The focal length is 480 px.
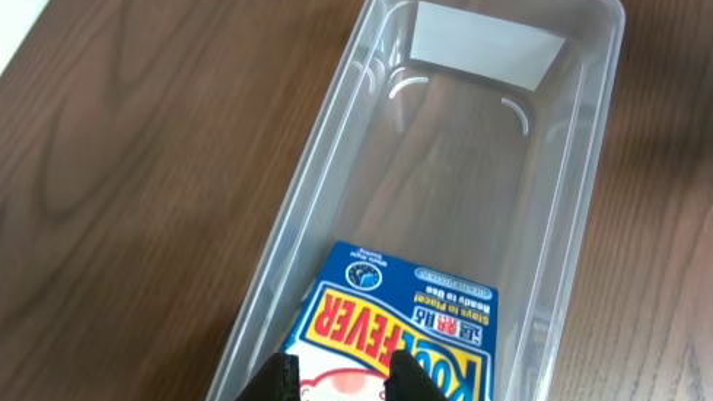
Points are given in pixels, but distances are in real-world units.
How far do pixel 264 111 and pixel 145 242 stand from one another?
129 mm

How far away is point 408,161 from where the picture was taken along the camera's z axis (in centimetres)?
33.7

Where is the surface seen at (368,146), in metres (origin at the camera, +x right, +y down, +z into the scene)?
(0.008, -0.038, 0.341)

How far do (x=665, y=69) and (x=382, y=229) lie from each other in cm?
24.0

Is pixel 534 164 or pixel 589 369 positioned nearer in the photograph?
pixel 589 369

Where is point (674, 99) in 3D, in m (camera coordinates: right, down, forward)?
(0.226, -0.072, 0.349)

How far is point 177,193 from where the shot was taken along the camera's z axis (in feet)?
1.100

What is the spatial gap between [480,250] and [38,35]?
15.71 inches

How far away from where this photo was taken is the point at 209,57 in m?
0.374

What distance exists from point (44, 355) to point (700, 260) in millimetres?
431

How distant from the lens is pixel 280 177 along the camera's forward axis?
0.337m

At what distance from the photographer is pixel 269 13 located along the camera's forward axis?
0.387m

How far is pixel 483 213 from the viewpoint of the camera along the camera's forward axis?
323mm

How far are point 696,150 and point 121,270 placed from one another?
1.322 ft

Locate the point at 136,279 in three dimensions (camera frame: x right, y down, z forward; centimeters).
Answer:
(-15.1, 5.4, 31.4)

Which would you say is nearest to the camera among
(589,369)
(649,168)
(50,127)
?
(589,369)

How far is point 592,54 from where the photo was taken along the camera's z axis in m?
0.247

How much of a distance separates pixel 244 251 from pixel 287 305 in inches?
2.93

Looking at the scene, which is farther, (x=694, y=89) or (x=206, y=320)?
(x=694, y=89)

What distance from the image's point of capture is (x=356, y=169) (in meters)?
0.335

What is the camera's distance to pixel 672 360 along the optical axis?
11.46 inches

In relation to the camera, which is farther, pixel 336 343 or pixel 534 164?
pixel 534 164

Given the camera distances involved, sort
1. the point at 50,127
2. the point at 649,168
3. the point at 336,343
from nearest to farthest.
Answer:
the point at 336,343
the point at 649,168
the point at 50,127
